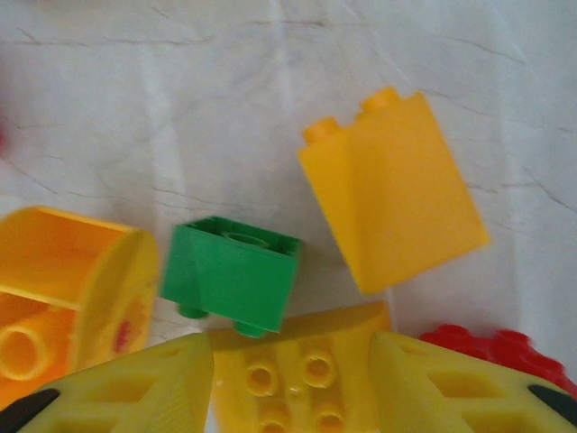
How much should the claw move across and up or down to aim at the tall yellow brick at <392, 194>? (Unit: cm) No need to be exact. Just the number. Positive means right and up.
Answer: +2, +4
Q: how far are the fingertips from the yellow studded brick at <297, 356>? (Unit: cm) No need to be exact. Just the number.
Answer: 1
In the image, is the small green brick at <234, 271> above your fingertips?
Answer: yes
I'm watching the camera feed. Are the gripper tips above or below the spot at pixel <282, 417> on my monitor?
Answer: above
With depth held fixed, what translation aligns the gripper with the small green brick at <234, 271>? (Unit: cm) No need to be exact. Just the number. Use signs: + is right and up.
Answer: -1, +2
